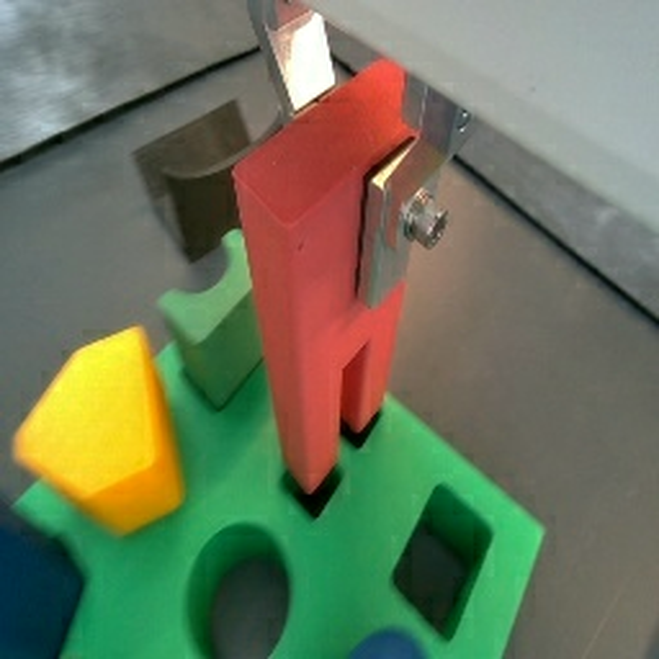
In terms of distance to the camera, which is greater: the grey-green block seen at <220, 335> or the spot at pixel <21, 135>? -> The spot at pixel <21, 135>
In terms of distance to the camera, which is greater: the board seen at <474, 516> or the spot at pixel <220, 60>? -> The spot at pixel <220, 60>
In terms of distance to the camera, which is greater: the spot at pixel <456, 637> or the spot at pixel <271, 544>? -> The spot at pixel <271, 544>
